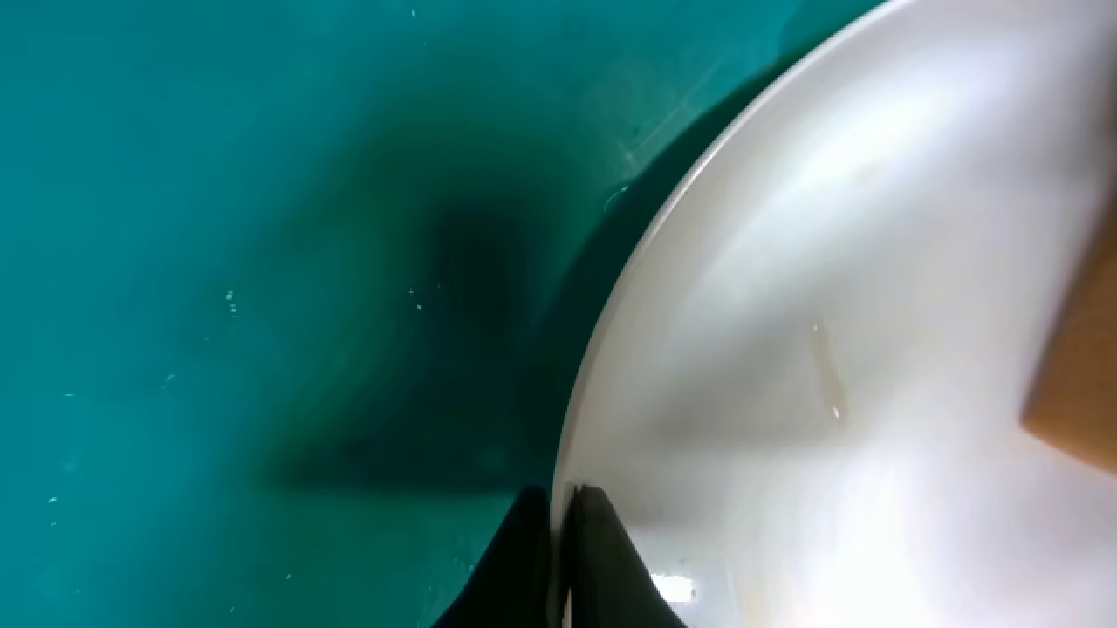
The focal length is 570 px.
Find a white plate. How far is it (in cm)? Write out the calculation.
Position in the image: (808, 454)
Edge pixels: (603, 314), (1055, 314)
Span in the image = 1055 - 603 = 452 px
Real span ≈ 8.4 cm
Distance = focal length · real span / span in the image = 570 · 8.4 / 452 = 10.6 cm
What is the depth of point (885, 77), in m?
0.092
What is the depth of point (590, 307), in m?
0.102
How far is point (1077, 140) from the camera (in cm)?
9.7
